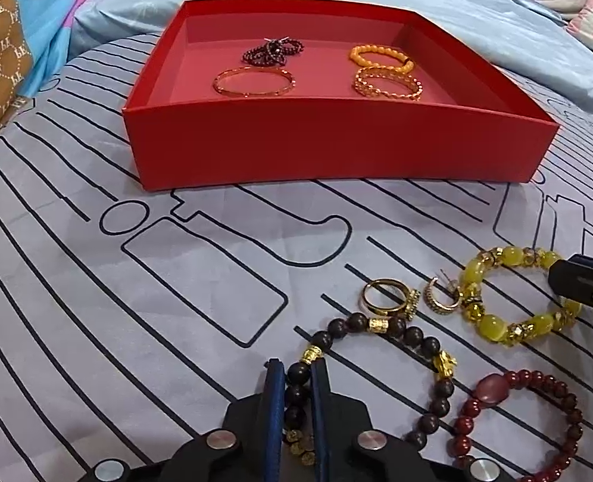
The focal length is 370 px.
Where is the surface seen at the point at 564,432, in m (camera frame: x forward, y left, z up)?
(0.110, -0.116, -0.079)

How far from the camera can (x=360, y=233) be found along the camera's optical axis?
0.17 meters

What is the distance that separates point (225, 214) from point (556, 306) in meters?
0.17

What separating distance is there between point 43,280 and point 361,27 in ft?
1.19

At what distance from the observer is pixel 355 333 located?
137 millimetres

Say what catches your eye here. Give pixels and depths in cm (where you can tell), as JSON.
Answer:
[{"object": "red bead bracelet", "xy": [493, 388]}, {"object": "pale blue cover", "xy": [534, 42], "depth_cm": 45.2}, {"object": "earring", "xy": [442, 298], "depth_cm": 15.0}, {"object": "yellow bead bracelet", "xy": [490, 328]}, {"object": "gold ring", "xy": [386, 295]}, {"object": "dark bead bracelet", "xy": [415, 337]}]

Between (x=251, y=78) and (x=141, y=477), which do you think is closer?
(x=141, y=477)

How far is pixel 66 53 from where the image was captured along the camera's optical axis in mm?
329

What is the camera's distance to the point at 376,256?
161mm

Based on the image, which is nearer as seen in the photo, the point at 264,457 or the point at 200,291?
the point at 264,457

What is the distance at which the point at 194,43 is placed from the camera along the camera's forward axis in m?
0.32

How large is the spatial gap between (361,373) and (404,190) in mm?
105

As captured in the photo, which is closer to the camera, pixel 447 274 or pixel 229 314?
pixel 229 314

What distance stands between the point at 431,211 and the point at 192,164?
12.3cm

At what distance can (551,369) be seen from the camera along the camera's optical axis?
13.0 centimetres

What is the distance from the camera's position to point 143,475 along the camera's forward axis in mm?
66

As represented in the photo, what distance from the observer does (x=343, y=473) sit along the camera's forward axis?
0.218ft

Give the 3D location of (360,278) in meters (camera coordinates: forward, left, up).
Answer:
(0.153, -0.027, -0.016)
